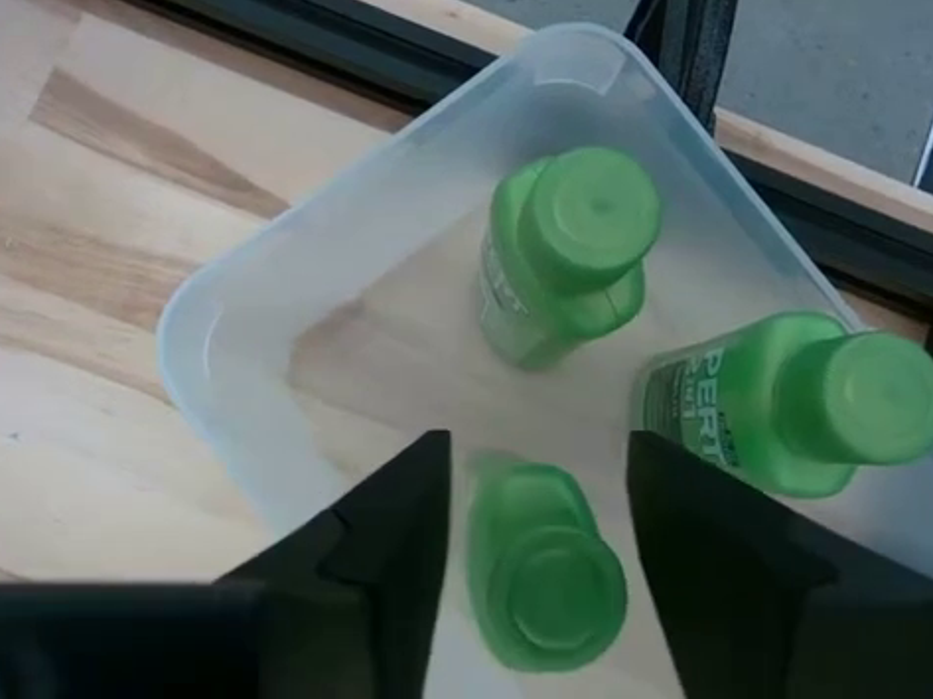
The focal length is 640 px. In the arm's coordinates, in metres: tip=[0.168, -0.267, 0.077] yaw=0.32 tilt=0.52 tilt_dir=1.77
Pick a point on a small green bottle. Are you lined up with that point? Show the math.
Small green bottle: pixel (543, 563)
Going straight down, the gripper lands at: (497, 454)
Gap right in the picture: about -0.002 m
Gap up in the picture: about -0.016 m
Picture right, in the arm's axes = (cos(yaw), sin(yaw)) = (cos(0.32), sin(0.32)) = (0.949, 0.315)
Picture up, in the arm's axes = (-sin(yaw), cos(yaw)) = (-0.315, 0.949)
Move = gap right * picture right + gap up * picture up = -0.002 * (0.949, 0.315) + (-0.016) * (-0.315, 0.949) = (0.003, -0.016) m
New position = tip + move = (0.168, -0.267) + (0.003, -0.016) = (0.171, -0.283) m
Length of the move = sqrt(0.003^2 + (-0.016)^2) = 0.016 m
Lined up (within 0.02 m)? 0.016 < 0.02, so yes
